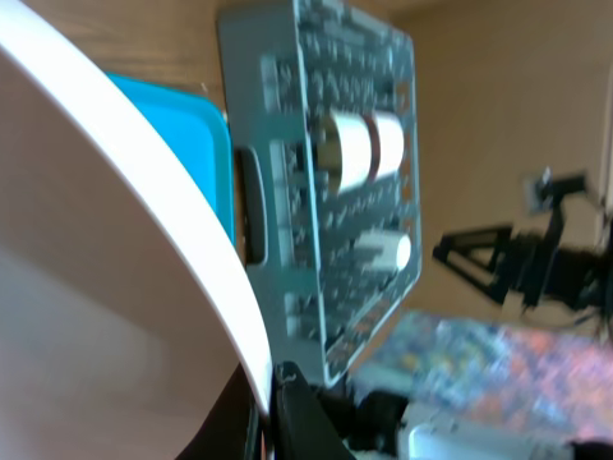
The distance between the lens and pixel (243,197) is 20.7 inches.
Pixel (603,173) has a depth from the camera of 35.6 inches.
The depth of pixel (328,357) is 22.6 inches.
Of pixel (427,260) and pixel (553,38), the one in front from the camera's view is pixel (553,38).
